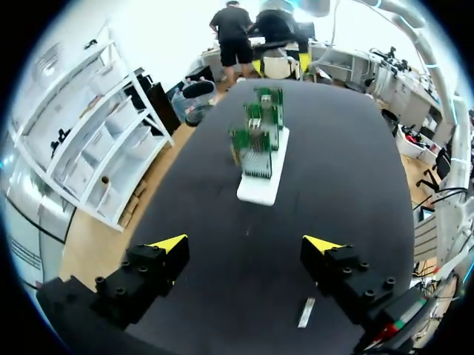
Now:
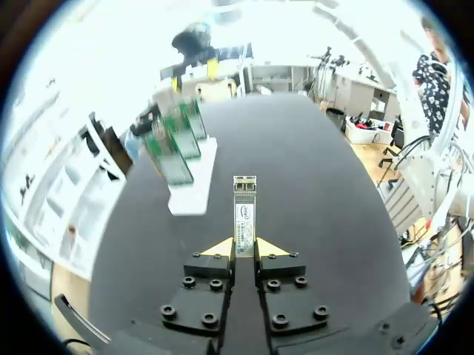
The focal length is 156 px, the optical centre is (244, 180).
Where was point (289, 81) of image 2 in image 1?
[348, 69]
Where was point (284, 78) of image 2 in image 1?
[344, 65]
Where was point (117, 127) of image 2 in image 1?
[165, 84]
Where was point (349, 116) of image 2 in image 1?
[401, 124]
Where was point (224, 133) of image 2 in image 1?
[295, 124]
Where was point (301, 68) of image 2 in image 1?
[363, 60]
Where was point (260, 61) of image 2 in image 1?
[321, 42]
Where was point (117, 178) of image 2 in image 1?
[161, 135]
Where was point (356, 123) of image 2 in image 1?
[407, 133]
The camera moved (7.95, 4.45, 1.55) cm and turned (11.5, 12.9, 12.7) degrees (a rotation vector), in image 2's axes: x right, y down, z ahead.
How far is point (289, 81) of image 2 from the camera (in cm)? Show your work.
In image 1: (348, 69)
Lens distortion: too large to triangulate
Depth ~ 227.2 cm
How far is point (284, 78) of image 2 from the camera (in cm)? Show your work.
In image 1: (344, 65)
Lens distortion: too large to triangulate
Depth ~ 231.3 cm
